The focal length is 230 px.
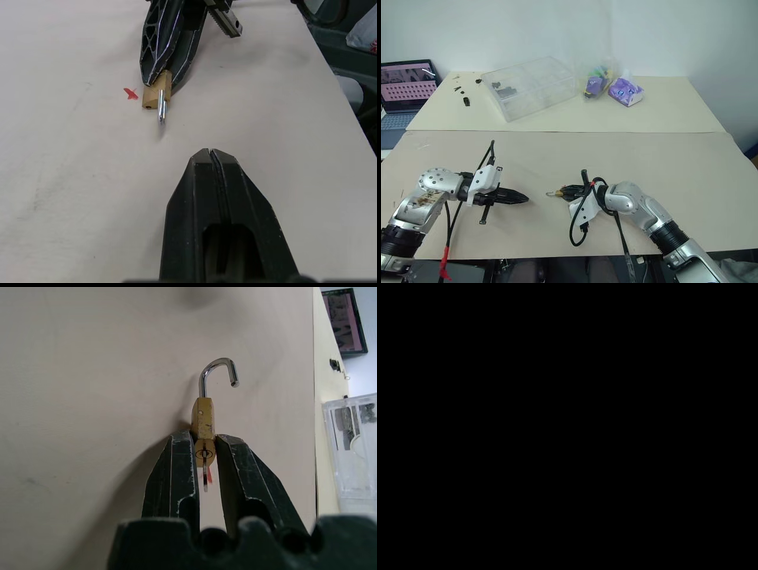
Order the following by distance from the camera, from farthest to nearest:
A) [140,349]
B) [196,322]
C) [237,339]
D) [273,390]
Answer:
[273,390]
[237,339]
[196,322]
[140,349]

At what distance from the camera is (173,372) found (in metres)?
0.114

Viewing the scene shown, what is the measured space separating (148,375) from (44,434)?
0.160ft

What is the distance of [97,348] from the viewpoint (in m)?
0.086

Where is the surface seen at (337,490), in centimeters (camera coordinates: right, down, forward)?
(24.4, 10.2, 37.7)

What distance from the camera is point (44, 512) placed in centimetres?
6.8

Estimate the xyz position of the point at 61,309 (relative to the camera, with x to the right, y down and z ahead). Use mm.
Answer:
(-44, -41, 78)

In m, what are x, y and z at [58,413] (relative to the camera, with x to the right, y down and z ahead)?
(-0.042, -0.004, 0.074)

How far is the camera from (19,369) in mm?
67

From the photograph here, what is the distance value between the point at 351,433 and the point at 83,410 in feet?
1.340

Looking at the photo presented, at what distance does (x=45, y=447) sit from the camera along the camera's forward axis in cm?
7.0

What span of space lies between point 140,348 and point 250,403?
0.093m

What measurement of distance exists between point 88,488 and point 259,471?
57 mm

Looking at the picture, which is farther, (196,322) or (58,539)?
(196,322)

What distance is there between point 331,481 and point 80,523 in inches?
15.42

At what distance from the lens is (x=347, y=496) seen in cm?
37.1

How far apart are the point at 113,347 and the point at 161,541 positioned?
2.89 inches

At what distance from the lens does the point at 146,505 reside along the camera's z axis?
0.222 ft

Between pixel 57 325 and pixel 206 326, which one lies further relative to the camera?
pixel 206 326

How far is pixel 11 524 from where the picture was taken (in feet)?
0.202

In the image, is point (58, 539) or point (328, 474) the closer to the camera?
point (58, 539)

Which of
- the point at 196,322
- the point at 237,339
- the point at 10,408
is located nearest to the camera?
the point at 10,408

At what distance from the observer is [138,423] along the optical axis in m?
0.095
